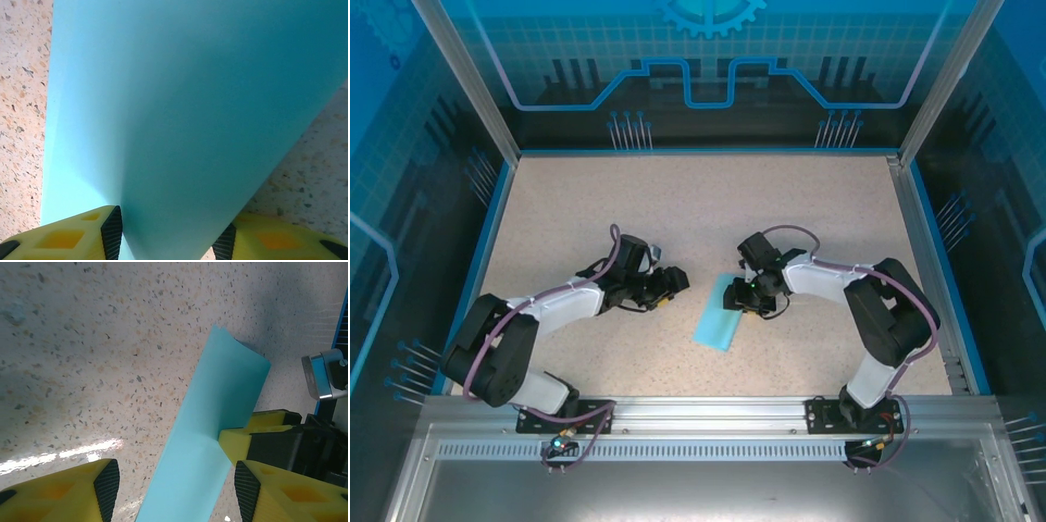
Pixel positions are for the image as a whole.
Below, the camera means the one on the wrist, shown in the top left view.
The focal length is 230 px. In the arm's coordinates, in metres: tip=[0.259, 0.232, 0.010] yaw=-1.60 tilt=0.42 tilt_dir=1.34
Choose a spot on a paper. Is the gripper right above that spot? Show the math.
Paper: at (181, 104)
Going straight down, the gripper lands at: (168, 216)
Error right in the image ≈ 0.006 m
Error up in the image ≈ 0.046 m
Image right, in the arm's axes = (cos(yaw), sin(yaw)) = (cos(-1.60), sin(-1.60)) = (-0.029, -1.000)
Image up, in the arm's axes = (-sin(yaw), cos(yaw)) = (1.000, -0.029)
Move = error right × image right + error up × image up = 0.006 × (-0.029, -1.000) + 0.046 × (1.000, -0.029) = (0.046, -0.007) m
Target = tip + move = (0.259, 0.232) + (0.046, -0.007) = (0.305, 0.225) m
Distance to move = √(0.046² + (-0.007)²) = 0.047 m
Lined up (within 0.02 m)? 0.047 ≥ 0.02, so no
